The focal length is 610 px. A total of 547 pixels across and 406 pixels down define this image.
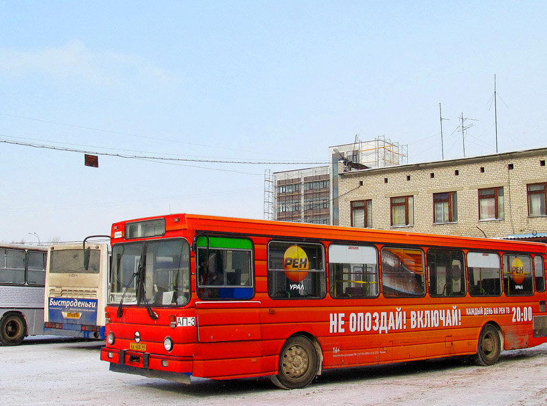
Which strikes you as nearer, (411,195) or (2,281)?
(2,281)

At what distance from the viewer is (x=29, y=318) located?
18789 mm

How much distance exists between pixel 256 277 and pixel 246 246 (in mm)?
547

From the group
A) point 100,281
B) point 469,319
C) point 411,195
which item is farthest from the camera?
point 411,195

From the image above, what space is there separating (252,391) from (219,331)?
1.54 m

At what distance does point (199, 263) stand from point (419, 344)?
17.5ft

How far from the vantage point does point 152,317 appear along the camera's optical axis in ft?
31.0

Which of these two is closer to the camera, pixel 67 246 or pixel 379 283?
pixel 379 283

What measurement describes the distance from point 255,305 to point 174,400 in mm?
1894

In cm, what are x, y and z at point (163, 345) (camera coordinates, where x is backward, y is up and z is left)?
(-925, -214, 166)

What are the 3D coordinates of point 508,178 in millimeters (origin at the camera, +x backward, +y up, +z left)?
(-33686, 1367, -13102)

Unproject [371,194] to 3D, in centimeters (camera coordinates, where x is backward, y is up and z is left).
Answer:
(-3881, 53, -622)

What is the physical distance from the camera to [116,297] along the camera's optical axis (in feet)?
34.0

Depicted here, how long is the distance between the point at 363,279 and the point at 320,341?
1621 mm

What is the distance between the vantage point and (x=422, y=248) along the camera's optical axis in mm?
12643

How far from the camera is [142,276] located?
389 inches

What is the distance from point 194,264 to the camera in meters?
9.26

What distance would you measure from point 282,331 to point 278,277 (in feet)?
2.92

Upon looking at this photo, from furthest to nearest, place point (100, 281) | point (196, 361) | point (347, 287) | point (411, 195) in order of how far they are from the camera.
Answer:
point (411, 195) → point (100, 281) → point (347, 287) → point (196, 361)

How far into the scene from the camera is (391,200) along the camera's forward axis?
38.1m

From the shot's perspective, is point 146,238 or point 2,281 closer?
point 146,238

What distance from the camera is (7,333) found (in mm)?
18267

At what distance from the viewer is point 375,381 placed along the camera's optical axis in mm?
11329
